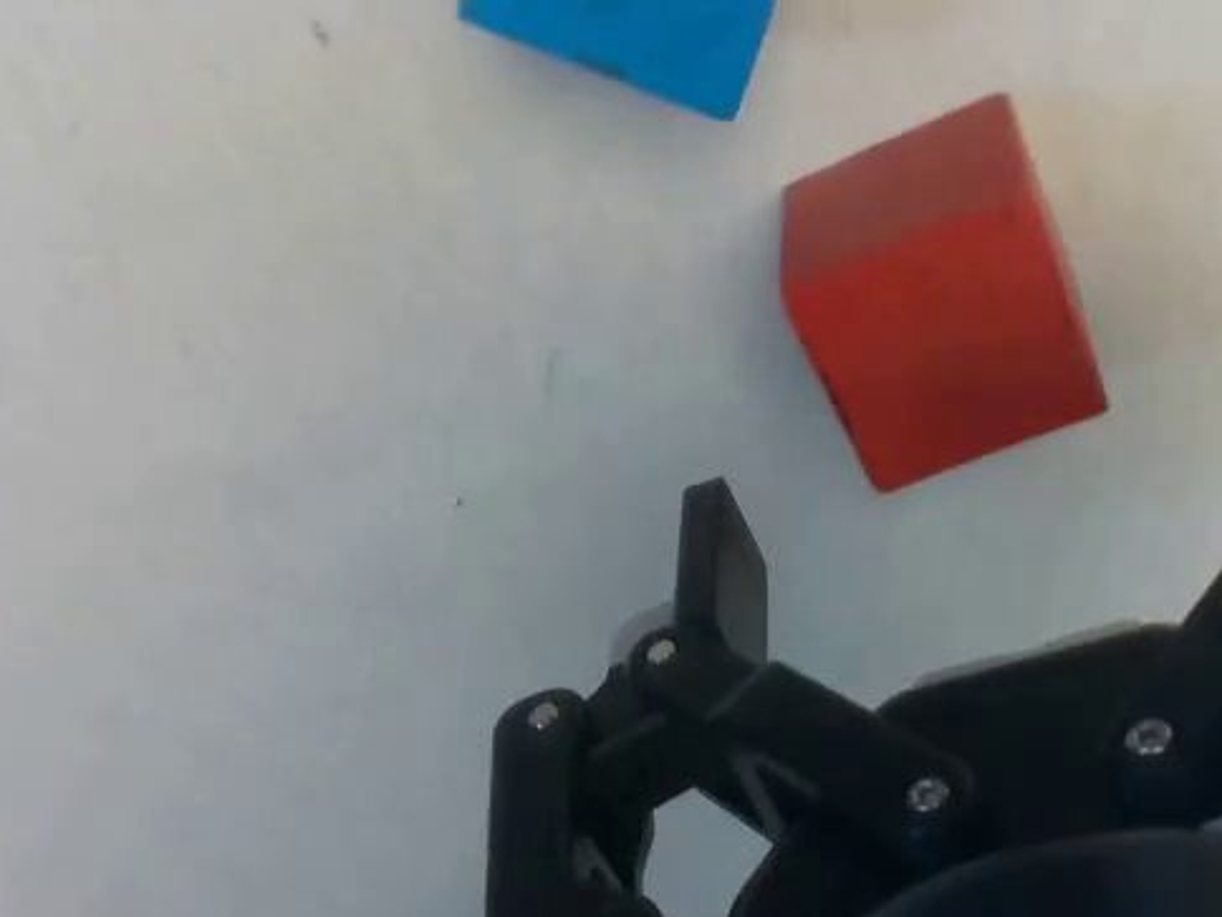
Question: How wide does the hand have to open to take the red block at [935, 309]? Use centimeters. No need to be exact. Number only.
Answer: 5

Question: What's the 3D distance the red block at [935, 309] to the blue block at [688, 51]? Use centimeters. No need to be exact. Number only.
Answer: 6

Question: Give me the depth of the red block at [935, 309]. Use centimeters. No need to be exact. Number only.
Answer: 28

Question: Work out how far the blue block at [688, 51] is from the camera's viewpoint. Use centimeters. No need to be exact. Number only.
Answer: 25

